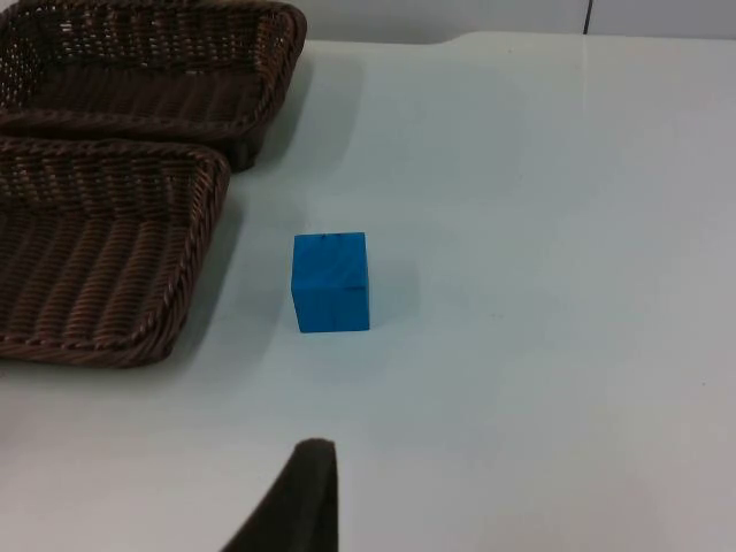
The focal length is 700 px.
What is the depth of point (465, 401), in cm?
44.5
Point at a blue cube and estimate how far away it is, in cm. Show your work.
Location: (330, 263)
Endpoints: (328, 235), (331, 330)
Apparent span = sqrt((331 - 328)^2 + (330 - 235)^2) = 95 px
True span ≈ 6.6 cm
Distance = focal length * true span / apparent span = 700 * 6.6 / 95 = 48.6 cm
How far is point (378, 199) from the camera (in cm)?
57.0
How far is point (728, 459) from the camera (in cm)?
41.1
